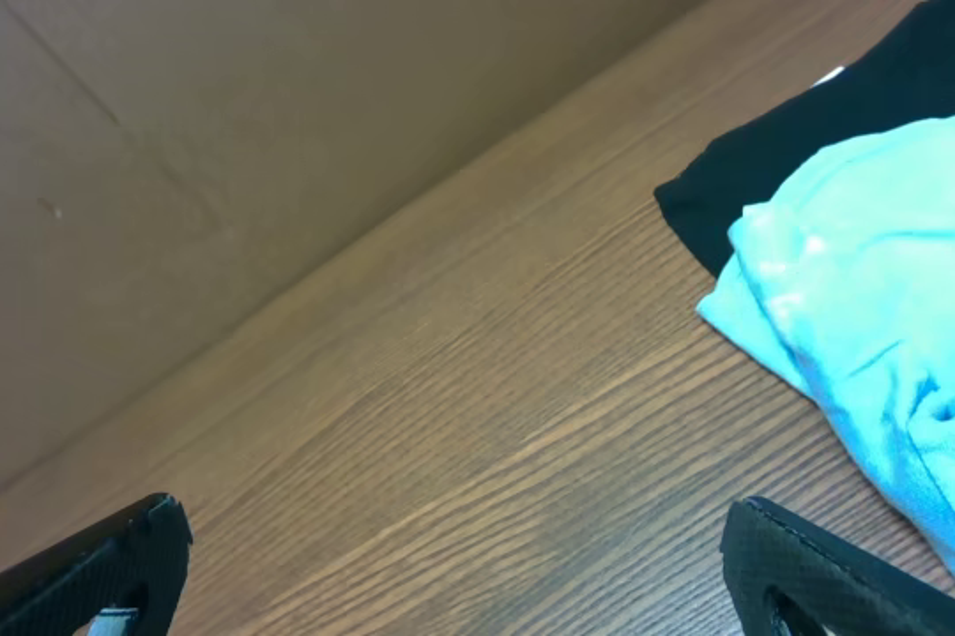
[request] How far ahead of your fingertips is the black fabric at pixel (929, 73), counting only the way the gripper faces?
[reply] 11.9 inches.
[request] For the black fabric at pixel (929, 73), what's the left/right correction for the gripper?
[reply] 11.2 inches right.
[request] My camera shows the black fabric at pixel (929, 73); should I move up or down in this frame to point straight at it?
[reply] Up.
